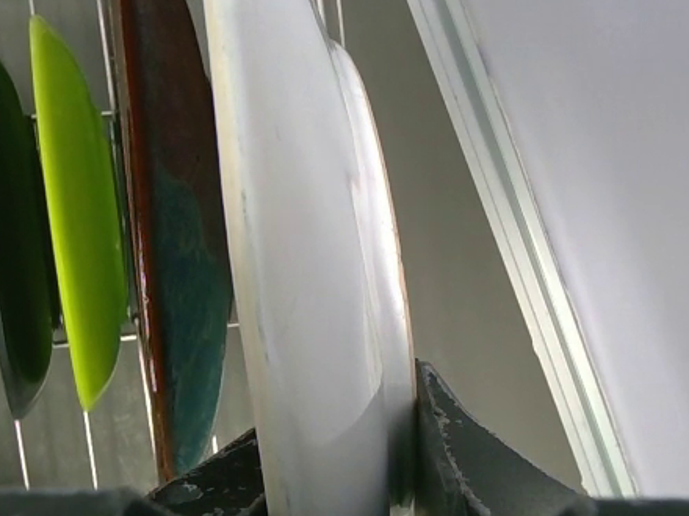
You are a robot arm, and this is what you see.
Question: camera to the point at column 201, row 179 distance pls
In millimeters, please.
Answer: 129 mm

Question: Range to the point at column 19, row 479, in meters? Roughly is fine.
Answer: 0.32 m

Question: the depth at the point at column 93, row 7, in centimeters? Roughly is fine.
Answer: 32 cm

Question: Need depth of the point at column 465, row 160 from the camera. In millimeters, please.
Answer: 357 mm

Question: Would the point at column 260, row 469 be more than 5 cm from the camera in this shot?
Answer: Yes

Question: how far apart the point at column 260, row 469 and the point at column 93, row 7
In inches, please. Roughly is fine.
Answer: 12 in

